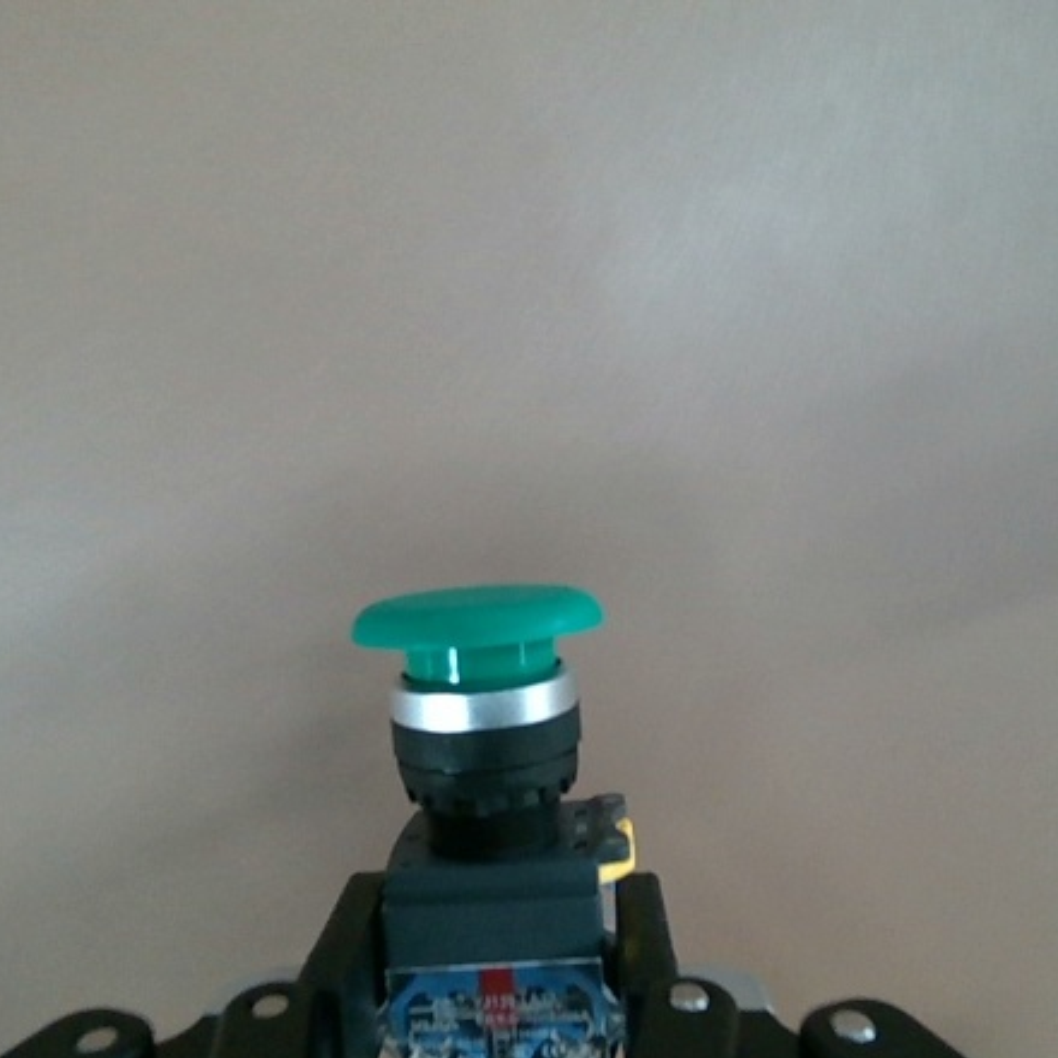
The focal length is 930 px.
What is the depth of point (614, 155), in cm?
27.9
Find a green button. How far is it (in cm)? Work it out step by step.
Location: (470, 638)
Endpoints: (362, 646), (580, 631)
Apparent span = sqrt((580 - 362)^2 + (646 - 631)^2) = 219 px
True span ≈ 3.5 cm
Depth = focal length * true span / apparent span = 930 * 3.5 / 219 = 14.9 cm
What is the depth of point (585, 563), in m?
0.305
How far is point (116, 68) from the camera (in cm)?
27.6
